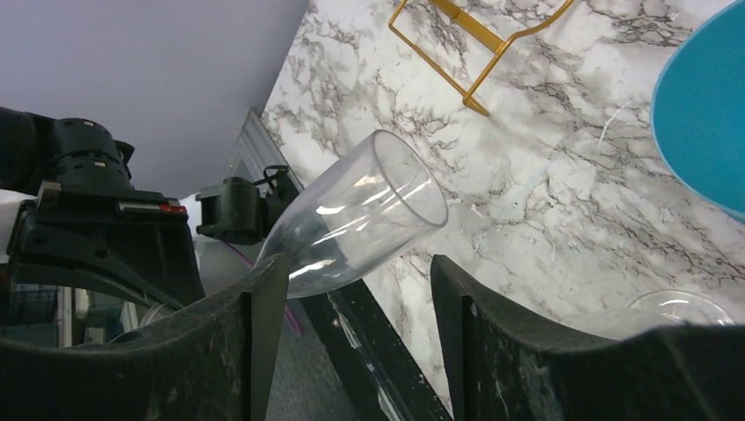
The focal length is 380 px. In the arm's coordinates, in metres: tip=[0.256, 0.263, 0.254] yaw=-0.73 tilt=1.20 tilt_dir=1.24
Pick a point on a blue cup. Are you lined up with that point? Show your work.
Blue cup: pixel (697, 111)
Going straight down, the gripper lands at: (575, 265)
Error right in the picture ≈ 0.100 m
Error up in the picture ≈ 0.061 m
Picture right, in the arm's axes = (cos(yaw), sin(yaw)) = (cos(-0.73), sin(-0.73)) = (0.745, -0.667)
Picture up, in the arm's axes = (-sin(yaw), cos(yaw)) = (0.667, 0.745)
Move = error right × picture right + error up × picture up = 0.100 × (0.745, -0.667) + 0.061 × (0.667, 0.745) = (0.115, -0.021) m
Goal = tip + move = (0.256, 0.263) + (0.115, -0.021) = (0.371, 0.242) m
Length of the move = √(0.115² + (-0.021)²) = 0.117 m
Lined up (within 0.02 m)? 0.117 ≥ 0.02, so no
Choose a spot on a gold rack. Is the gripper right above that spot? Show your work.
Gold rack: pixel (495, 46)
Going straight down, the gripper lands at: (575, 265)
Error right in the picture ≈ -0.031 m
Error up in the picture ≈ 0.190 m
Picture right, in the arm's axes = (cos(yaw), sin(yaw)) = (cos(-0.73), sin(-0.73)) = (0.745, -0.667)
Picture up, in the arm's axes = (-sin(yaw), cos(yaw)) = (0.667, 0.745)
Move = error right × picture right + error up × picture up = -0.031 × (0.745, -0.667) + 0.190 × (0.667, 0.745) = (0.104, 0.162) m
Goal = tip + move = (0.256, 0.263) + (0.104, 0.162) = (0.360, 0.425) m
Length of the move = √(0.104² + 0.162²) = 0.193 m
Lined up (within 0.02 m)? 0.193 ≥ 0.02, so no
